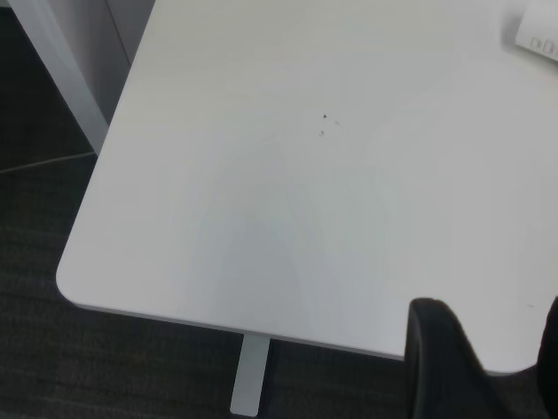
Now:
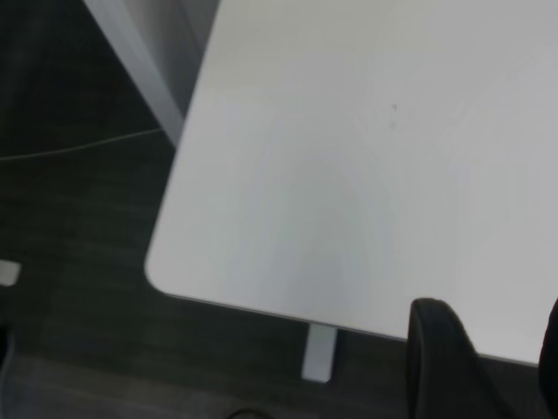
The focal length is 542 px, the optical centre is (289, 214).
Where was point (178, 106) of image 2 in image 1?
[104, 117]
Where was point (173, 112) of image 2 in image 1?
[99, 123]
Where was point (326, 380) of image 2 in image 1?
[254, 415]
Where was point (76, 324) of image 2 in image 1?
out of view
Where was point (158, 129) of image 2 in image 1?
[85, 154]
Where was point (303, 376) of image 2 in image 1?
[231, 412]
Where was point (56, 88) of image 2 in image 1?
out of view
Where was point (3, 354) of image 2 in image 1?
out of view
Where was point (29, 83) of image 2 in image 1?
out of view
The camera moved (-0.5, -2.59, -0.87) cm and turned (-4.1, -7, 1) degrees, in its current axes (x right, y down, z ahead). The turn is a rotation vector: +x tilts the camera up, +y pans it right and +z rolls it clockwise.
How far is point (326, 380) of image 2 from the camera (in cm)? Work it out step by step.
In image 1: (254, 415)
Lens distortion: small
Without the rotation = (254, 415) rotated by (4.1, 7, -1) degrees = (323, 372)
Parallax in y = 372 − 380 = -8 px, too small to triangulate
Depth ≈ 143.4 cm
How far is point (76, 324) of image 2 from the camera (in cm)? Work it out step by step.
In image 1: out of view, so can't triangulate
Depth ≈ 157.5 cm
